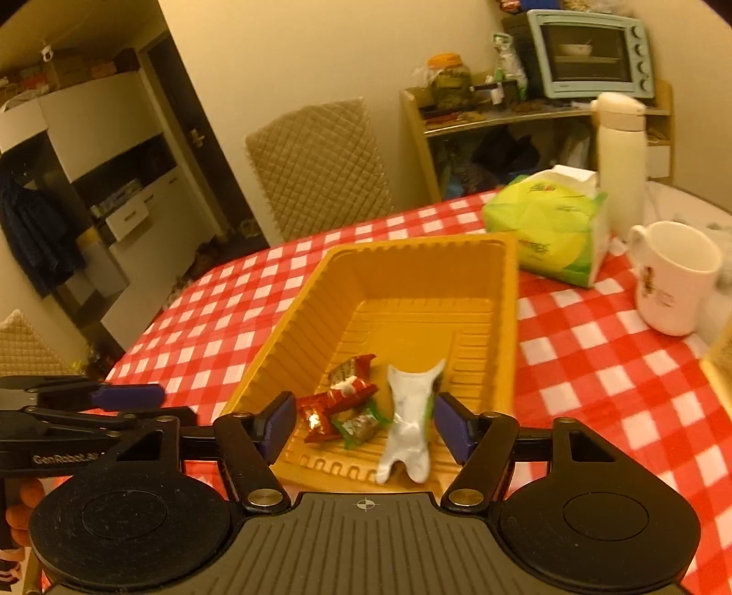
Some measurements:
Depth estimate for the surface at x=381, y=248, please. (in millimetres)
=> about 377 millimetres
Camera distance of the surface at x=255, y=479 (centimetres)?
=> about 6.3 centimetres
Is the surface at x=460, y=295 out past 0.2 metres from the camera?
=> yes
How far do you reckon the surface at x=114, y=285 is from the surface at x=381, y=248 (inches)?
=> about 92.7 inches
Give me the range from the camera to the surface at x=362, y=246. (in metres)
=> about 0.391 metres
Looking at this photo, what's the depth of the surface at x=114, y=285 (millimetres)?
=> about 1909 millimetres
